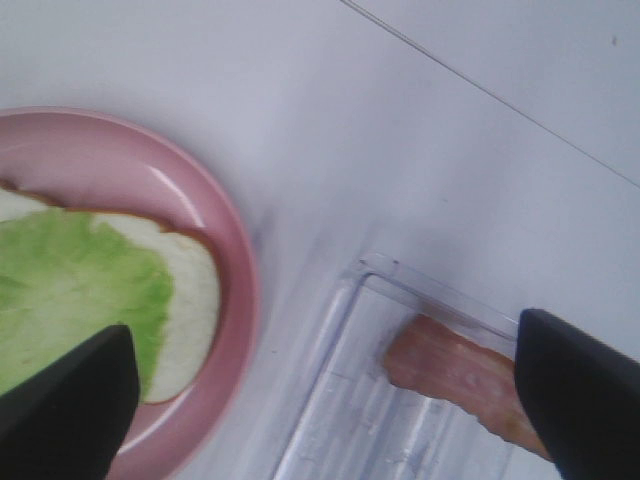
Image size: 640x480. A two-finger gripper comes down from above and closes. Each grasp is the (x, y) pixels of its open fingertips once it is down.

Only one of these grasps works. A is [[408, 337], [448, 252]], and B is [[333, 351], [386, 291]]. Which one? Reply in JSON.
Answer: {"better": "A", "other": "finger_hits_object"}

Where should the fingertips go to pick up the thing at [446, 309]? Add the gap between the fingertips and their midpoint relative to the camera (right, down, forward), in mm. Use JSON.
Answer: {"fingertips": [[413, 316], [432, 268]], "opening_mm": 34, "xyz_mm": [67, 45, 325]}

